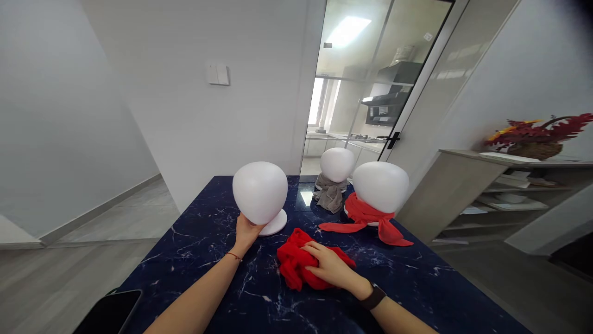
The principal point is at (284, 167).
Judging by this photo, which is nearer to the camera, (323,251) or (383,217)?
(323,251)

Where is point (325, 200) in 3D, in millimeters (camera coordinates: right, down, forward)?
(178, 190, 631)

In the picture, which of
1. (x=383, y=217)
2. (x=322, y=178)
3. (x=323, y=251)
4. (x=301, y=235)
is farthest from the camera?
(x=322, y=178)

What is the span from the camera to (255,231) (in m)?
0.403

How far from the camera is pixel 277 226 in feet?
1.544

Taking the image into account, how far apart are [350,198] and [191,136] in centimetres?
136.3

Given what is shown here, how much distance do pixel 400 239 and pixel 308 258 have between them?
0.316m

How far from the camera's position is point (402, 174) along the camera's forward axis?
44.2cm

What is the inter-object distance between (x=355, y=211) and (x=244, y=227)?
395 mm

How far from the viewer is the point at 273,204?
0.378 meters

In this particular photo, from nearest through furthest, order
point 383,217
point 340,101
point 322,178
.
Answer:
point 383,217 < point 322,178 < point 340,101

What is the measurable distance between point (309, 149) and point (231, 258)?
3.137m

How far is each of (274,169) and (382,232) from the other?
1.408 feet

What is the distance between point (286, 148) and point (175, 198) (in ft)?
2.998

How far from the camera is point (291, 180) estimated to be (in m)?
0.839

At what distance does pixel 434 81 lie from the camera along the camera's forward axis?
0.845 m

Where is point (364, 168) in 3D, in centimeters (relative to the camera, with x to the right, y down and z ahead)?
(27.4, 0.3, 49.5)

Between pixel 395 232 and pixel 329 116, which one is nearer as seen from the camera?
pixel 395 232

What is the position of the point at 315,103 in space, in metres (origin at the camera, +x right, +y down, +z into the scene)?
(0.719, -1.943, 3.309)

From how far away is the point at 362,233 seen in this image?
484mm

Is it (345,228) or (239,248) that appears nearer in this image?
(239,248)

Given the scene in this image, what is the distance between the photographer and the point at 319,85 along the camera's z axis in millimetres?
3018

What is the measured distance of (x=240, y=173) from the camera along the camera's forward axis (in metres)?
0.395
